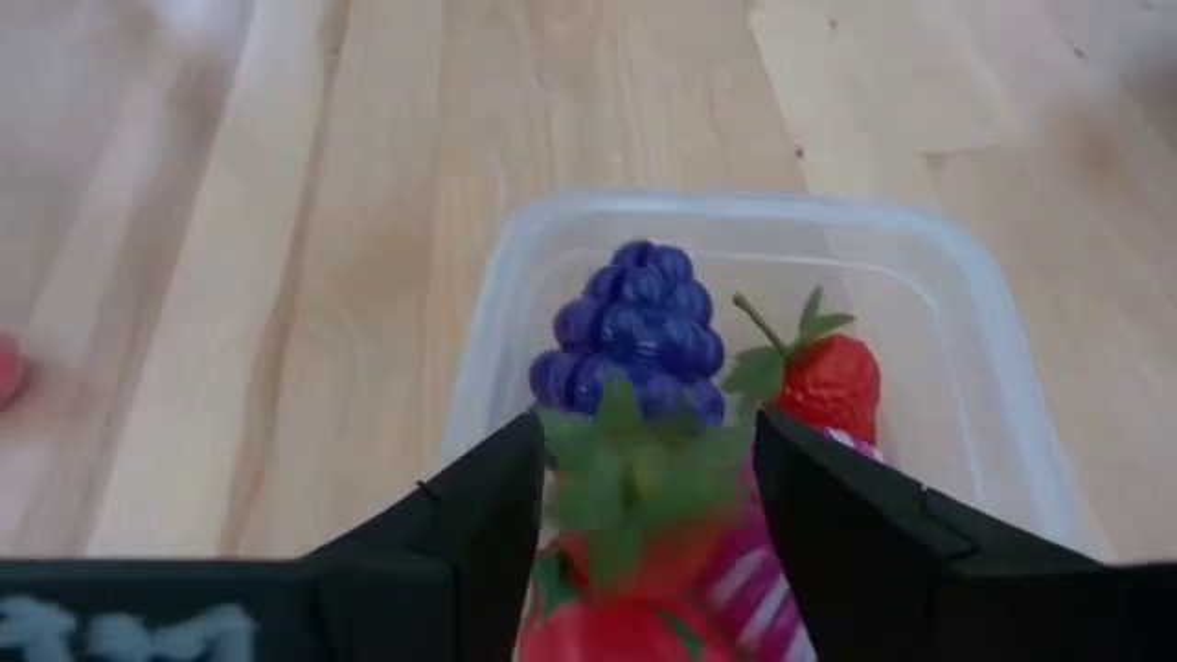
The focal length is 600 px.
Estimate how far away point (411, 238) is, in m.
0.22
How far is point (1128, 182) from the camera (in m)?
0.21
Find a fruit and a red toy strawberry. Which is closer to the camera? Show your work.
Fruit: at (648, 499), depth: about 10.6 cm
Red toy strawberry: at (811, 376), depth: about 14.7 cm
Depths: 10.6 < 14.7
Closer to the camera: fruit
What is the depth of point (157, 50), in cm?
27.6
